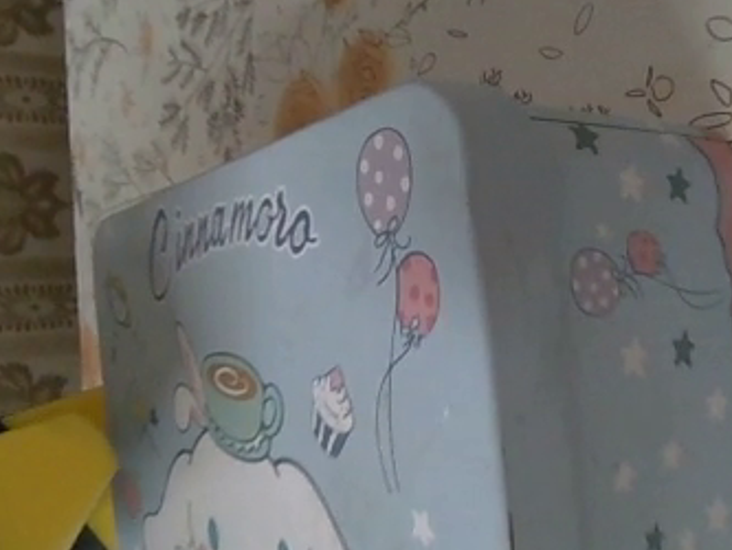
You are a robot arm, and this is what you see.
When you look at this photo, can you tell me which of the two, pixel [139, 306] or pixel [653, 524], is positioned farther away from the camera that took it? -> Pixel [139, 306]
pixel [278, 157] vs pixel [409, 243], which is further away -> Pixel [278, 157]
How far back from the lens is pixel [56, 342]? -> Approximately 62.0 centimetres
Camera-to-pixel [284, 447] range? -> Approximately 17.0 centimetres
